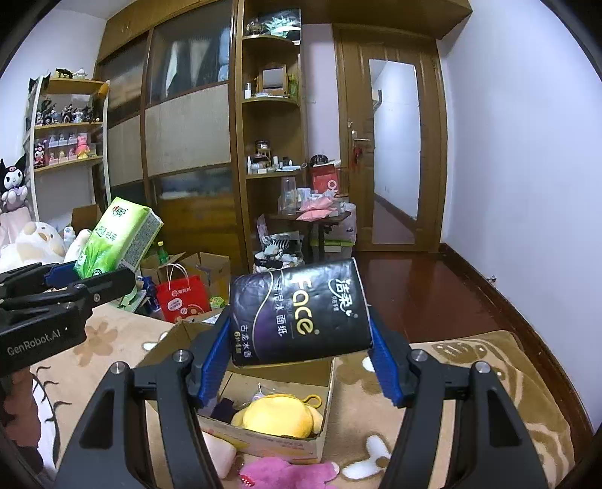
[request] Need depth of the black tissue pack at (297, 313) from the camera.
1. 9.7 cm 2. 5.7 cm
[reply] 1. 9.7 cm
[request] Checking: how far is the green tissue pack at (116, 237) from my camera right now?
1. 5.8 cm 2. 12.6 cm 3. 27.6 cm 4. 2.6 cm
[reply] 2. 12.6 cm
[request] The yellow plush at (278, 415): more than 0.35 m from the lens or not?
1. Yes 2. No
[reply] 2. No
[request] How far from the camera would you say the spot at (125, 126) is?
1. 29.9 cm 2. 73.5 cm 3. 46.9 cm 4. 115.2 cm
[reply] 4. 115.2 cm
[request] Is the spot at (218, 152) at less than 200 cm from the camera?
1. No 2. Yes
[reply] 2. Yes
